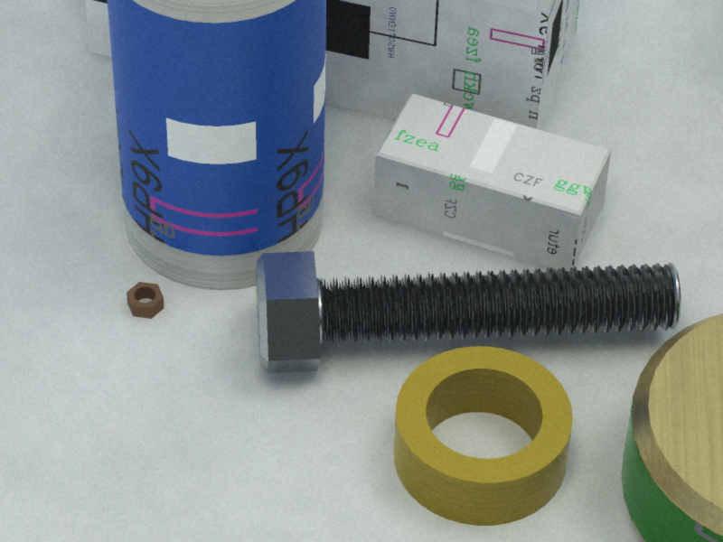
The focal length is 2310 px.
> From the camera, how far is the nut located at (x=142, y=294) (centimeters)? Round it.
approximately 68 centimetres
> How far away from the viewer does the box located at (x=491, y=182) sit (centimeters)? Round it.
approximately 68 centimetres
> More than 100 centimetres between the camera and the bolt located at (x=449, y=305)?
no
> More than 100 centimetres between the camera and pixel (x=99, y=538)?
no
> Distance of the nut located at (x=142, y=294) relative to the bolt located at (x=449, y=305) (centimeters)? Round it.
approximately 9 centimetres
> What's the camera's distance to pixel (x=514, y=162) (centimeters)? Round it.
approximately 69 centimetres
